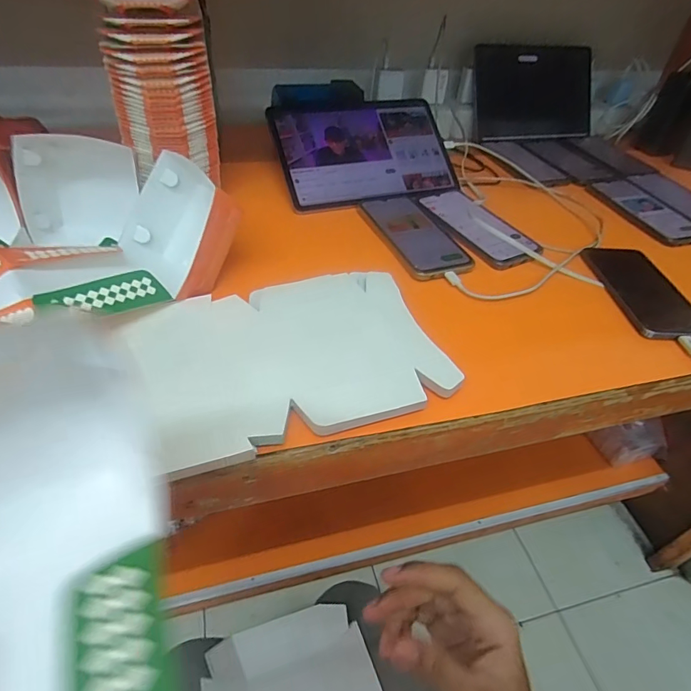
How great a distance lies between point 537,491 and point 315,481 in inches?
33.51

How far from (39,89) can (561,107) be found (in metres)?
0.889

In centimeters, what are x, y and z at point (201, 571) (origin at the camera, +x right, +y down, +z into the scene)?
(-28.9, 45.4, 89.6)

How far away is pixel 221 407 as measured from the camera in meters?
0.353

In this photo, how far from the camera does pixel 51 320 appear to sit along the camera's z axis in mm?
342

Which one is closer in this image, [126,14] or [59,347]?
[59,347]

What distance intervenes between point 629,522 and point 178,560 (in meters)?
1.088

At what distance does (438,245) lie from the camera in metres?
0.528

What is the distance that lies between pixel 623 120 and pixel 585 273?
54.5cm

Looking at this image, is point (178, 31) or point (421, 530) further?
point (421, 530)

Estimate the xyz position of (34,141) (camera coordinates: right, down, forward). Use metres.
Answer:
(-0.309, -0.203, 0.444)

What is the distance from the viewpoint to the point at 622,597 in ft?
3.375

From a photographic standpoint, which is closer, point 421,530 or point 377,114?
point 377,114

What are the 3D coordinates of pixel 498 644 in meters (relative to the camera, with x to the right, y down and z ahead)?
(0.089, 0.173, 0.259)

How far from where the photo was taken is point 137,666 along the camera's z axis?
0.533 ft

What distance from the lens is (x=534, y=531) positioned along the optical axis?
1.115m

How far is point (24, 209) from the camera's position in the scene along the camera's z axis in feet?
1.552

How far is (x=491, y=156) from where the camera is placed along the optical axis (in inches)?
28.67

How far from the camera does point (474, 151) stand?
2.413 feet

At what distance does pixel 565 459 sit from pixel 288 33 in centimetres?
103.5

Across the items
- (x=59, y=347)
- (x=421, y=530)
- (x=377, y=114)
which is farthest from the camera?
(x=421, y=530)

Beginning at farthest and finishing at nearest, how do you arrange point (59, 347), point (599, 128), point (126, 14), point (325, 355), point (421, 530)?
1. point (421, 530)
2. point (599, 128)
3. point (126, 14)
4. point (325, 355)
5. point (59, 347)

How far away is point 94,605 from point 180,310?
27.1 centimetres
